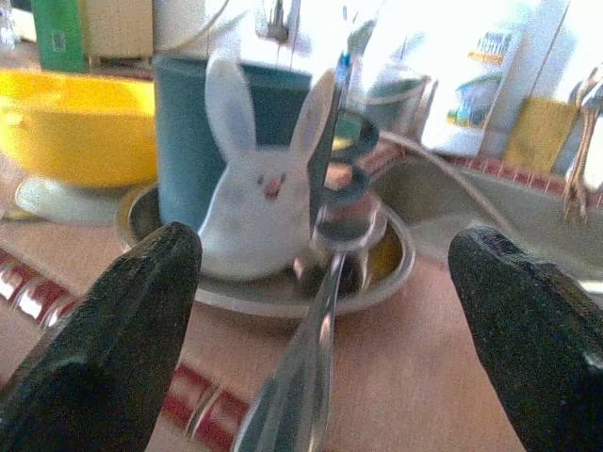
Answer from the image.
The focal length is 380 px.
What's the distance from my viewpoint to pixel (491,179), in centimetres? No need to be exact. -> 50 centimetres
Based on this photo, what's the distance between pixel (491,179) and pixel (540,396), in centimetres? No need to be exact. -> 49 centimetres
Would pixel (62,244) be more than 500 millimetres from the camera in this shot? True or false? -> false
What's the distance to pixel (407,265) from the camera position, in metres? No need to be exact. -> 0.17 metres
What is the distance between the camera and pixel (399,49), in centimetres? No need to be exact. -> 58 centimetres
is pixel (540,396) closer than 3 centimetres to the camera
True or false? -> false
